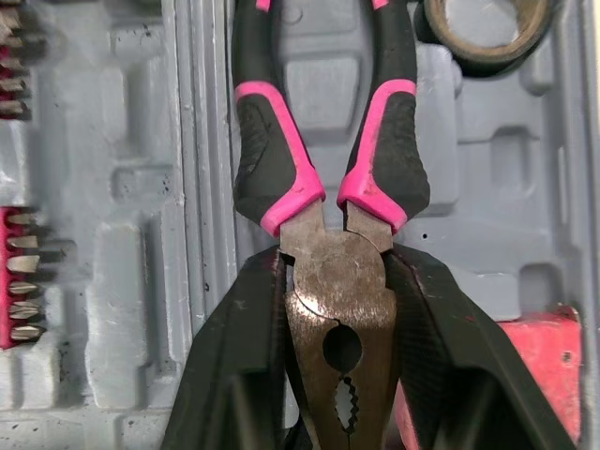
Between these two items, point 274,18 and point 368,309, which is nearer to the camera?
point 368,309

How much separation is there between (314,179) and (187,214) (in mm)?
51

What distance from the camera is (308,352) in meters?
0.077

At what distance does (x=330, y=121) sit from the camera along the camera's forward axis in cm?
12.7

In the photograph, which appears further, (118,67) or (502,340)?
(118,67)

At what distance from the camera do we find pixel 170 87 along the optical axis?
11.8 centimetres

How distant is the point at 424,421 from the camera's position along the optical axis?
67 millimetres

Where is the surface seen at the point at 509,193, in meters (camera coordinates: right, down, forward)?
(0.071, -0.011, 0.123)

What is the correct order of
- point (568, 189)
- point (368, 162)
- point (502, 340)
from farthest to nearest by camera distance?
point (568, 189)
point (368, 162)
point (502, 340)

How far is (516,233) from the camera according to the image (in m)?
0.123

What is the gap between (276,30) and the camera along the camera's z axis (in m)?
0.129

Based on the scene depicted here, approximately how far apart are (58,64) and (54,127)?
0.94 inches

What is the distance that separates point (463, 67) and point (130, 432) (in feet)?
0.566

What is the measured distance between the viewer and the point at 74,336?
13.0cm

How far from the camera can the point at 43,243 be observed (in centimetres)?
13.3

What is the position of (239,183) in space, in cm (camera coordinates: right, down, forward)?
(-1.6, -1.1, 9.4)

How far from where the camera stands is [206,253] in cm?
11.9

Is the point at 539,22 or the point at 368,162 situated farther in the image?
the point at 539,22

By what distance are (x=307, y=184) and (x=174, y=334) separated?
0.071 meters

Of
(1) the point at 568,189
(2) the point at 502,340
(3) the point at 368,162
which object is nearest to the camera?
(2) the point at 502,340

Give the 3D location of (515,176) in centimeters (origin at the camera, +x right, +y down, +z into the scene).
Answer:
(7.3, -1.7, 12.3)

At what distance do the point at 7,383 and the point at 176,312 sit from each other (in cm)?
6.4

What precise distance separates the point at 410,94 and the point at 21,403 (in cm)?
16.1
